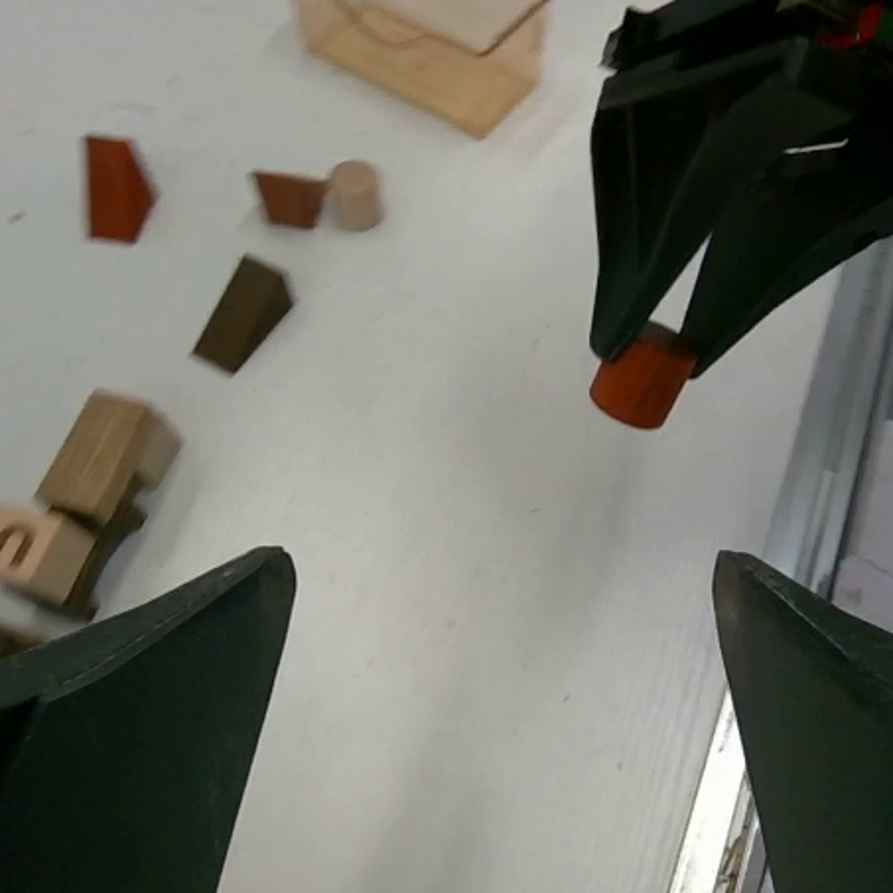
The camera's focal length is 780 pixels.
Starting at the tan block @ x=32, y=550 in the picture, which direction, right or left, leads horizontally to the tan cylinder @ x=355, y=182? right
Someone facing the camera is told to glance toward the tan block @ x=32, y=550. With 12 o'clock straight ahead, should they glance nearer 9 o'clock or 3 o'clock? 3 o'clock
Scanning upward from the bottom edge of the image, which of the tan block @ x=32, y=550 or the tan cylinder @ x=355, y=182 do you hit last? the tan cylinder
